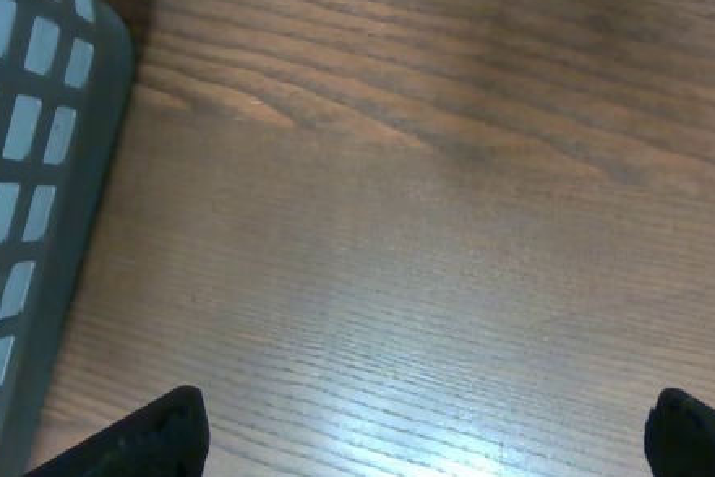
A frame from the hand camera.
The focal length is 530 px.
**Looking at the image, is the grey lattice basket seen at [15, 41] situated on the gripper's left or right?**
Left.

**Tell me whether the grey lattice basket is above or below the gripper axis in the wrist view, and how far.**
Up: 5.0 cm.

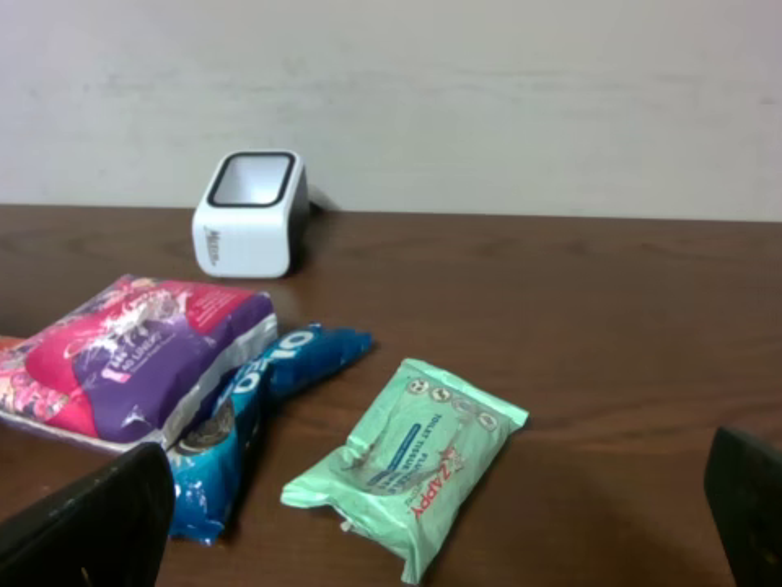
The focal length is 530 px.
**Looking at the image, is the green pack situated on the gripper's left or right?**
Left.

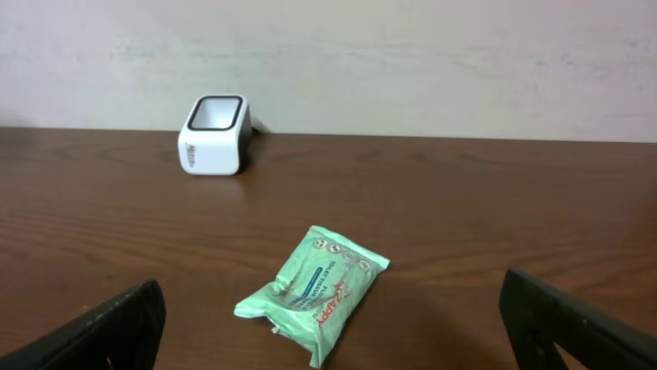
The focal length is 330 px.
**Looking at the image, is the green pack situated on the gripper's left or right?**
Left.

